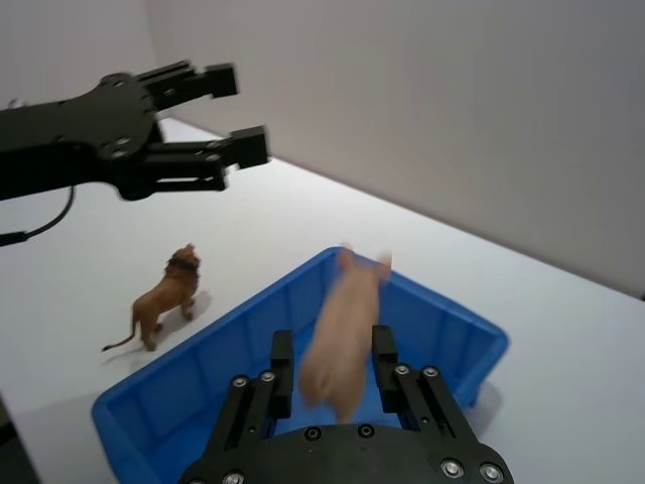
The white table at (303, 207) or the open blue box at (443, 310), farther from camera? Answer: The white table.
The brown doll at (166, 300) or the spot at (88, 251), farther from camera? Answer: The spot at (88, 251).
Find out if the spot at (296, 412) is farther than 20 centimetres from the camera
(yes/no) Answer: Yes.
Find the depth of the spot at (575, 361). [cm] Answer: 35.6 centimetres.
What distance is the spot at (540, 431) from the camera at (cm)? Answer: 30.3 centimetres.
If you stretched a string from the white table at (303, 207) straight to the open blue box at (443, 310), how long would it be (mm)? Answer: 313 millimetres.
